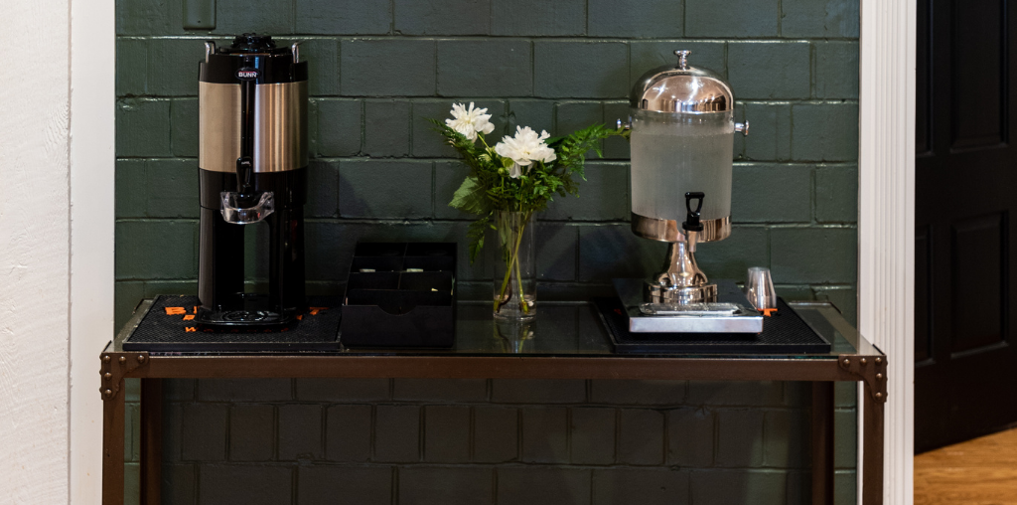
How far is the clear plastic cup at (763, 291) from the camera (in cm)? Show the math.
Endpoints: (753, 266), (766, 315)
Actual size ≈ 10.6 cm
Size in the image = √((766 - 753)² + (315 - 266)²) = 51 px
Focal length ≈ 2070 px
Depth = focal length · actual size / size in the image = 2070 · 10.6 / 51 = 430.2 cm
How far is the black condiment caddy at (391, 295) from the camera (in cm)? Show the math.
Endpoints: (344, 295), (455, 295)
Actual size ≈ 22.0 cm
Size in the image = 455 - 344 = 111 px
Depth = focal length · actual size / size in the image = 2070 · 22.0 / 111 = 410.3 cm
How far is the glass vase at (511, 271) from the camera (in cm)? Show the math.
Endpoints: (513, 211), (513, 319)
Actual size ≈ 22.6 cm
Size in the image = 319 - 211 = 108 px
Depth = focal length · actual size / size in the image = 2070 · 22.6 / 108 = 433.2 cm
